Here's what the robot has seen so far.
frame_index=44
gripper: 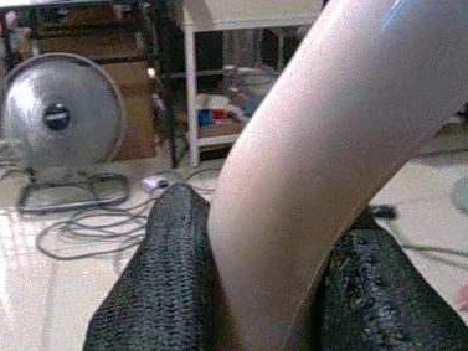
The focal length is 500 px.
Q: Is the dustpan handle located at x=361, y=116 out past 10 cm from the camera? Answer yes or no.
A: no
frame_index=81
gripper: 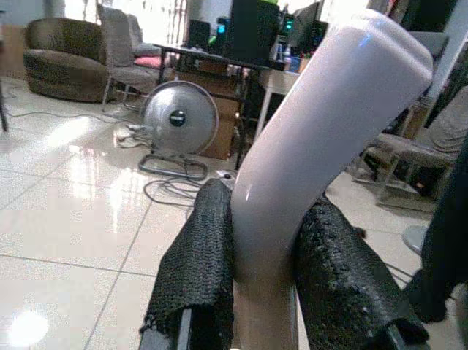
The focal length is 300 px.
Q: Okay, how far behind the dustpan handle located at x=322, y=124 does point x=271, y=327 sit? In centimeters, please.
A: approximately 2.1 cm
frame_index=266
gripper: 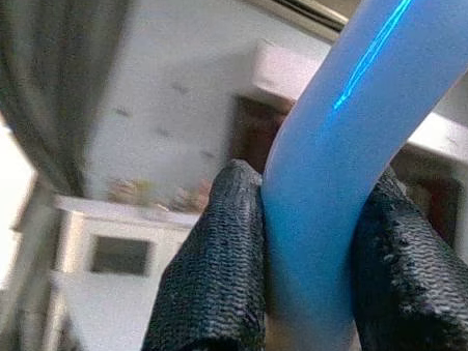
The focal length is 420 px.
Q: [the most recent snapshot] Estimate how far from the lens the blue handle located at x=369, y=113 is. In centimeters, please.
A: approximately 7.2 cm
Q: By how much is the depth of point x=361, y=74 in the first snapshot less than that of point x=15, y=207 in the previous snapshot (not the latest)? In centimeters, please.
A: 102.9 cm
